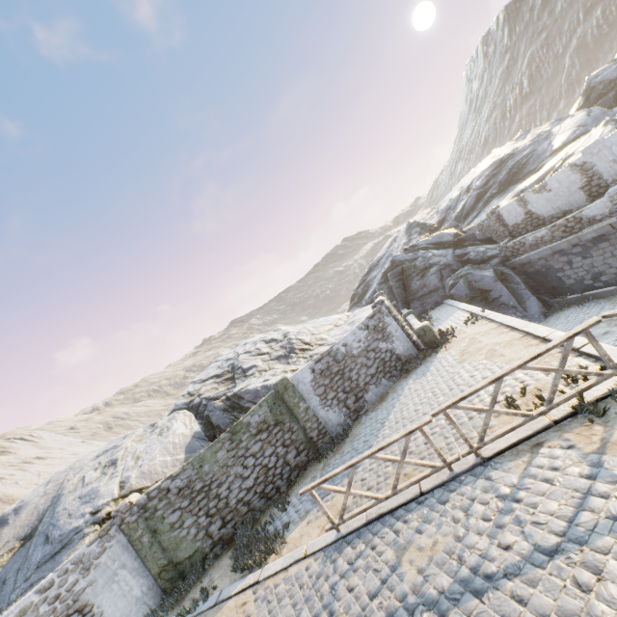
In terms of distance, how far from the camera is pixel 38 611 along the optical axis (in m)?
8.27

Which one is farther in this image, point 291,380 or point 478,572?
point 291,380

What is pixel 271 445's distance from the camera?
1139 cm

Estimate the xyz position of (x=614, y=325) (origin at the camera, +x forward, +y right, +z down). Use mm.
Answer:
(12695, 12596, 694)

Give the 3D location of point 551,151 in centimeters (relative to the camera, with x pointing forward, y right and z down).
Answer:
(2438, 1923, -1238)

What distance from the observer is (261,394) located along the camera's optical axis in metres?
14.0

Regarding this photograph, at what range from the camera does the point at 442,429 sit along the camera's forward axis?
7930 mm

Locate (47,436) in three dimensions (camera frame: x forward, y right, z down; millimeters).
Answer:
(61969, -52383, 25659)

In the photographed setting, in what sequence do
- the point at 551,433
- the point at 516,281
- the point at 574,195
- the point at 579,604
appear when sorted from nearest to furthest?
the point at 579,604
the point at 551,433
the point at 574,195
the point at 516,281

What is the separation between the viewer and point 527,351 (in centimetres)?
855

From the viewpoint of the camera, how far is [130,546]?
31.5 feet

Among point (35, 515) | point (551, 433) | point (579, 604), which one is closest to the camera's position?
point (579, 604)

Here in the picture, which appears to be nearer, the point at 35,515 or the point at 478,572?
the point at 478,572

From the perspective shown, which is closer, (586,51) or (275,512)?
(275,512)

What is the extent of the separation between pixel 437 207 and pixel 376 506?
36278mm

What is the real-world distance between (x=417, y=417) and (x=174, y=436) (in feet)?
34.4

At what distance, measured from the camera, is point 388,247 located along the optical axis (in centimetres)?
3219

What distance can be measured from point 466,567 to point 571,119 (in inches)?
1364

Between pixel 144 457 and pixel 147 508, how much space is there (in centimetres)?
323

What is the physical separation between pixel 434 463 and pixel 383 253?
91.5 ft

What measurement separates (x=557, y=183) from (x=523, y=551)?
1748cm

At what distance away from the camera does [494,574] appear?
418 cm

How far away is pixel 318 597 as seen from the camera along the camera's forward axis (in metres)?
5.80
